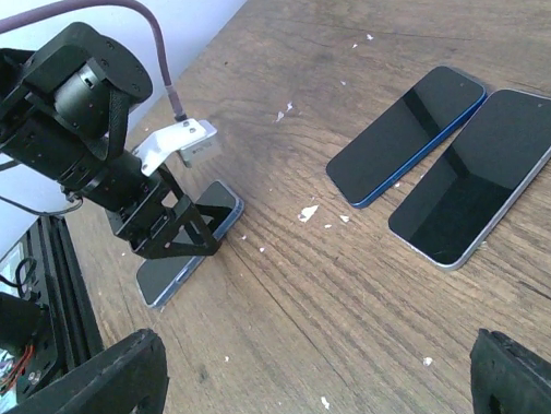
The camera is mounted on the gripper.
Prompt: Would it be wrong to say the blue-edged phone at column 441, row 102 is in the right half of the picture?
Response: no

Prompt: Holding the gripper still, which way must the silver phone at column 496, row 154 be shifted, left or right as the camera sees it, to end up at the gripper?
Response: left

